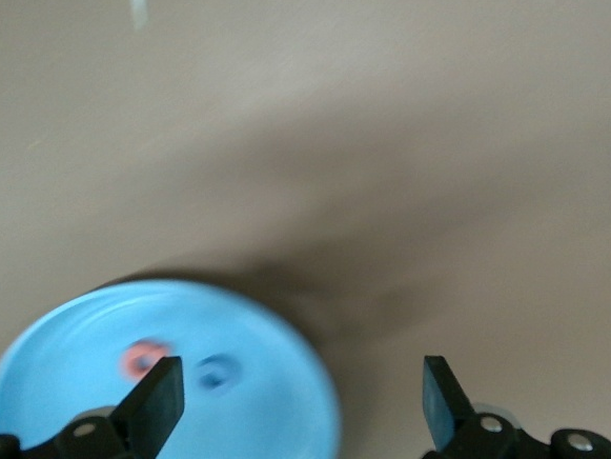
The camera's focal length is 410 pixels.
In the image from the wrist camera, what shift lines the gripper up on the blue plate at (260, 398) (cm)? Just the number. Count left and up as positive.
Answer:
(+3.4, -6.3)
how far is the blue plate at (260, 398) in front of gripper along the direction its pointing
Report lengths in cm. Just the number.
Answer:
8.5
